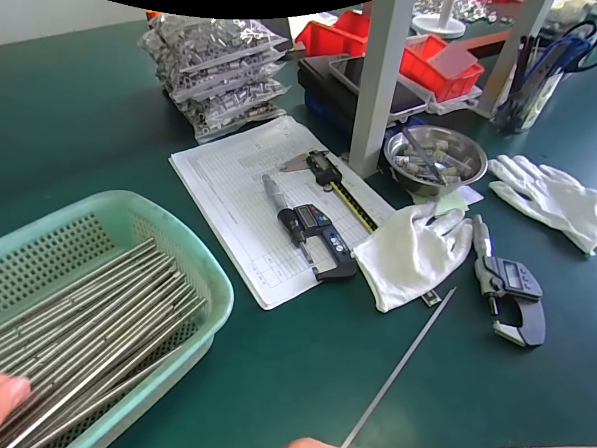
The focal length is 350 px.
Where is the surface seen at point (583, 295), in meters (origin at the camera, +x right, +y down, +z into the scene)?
(0.294, 0.074, 0.362)

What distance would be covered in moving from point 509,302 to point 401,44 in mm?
287

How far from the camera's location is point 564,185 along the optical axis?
468mm

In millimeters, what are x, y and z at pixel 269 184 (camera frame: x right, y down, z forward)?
(-38, -53, 467)

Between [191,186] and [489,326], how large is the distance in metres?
0.393

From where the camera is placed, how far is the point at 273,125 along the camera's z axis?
1.865 ft

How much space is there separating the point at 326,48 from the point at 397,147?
315 mm

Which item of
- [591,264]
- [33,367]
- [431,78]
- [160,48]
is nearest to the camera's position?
[33,367]

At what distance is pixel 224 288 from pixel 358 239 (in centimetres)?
18.8

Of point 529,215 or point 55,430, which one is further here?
point 529,215

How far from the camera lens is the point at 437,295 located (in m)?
0.372

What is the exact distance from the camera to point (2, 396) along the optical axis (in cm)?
23.3

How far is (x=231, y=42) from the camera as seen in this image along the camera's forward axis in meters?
0.481

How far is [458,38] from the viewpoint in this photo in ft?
2.641

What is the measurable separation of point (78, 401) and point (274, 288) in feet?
0.633

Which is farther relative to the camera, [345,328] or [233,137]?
[233,137]

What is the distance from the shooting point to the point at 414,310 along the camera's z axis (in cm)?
36.5

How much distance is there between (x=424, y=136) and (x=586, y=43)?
246 millimetres

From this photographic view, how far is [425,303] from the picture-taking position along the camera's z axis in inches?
14.49

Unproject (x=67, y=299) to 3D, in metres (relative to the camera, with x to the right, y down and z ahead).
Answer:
(-0.224, 0.073, 0.339)

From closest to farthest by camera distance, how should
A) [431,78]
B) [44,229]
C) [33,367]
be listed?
1. [33,367]
2. [44,229]
3. [431,78]

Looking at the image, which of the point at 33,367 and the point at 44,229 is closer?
the point at 33,367

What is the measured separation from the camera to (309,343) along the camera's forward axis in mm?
352
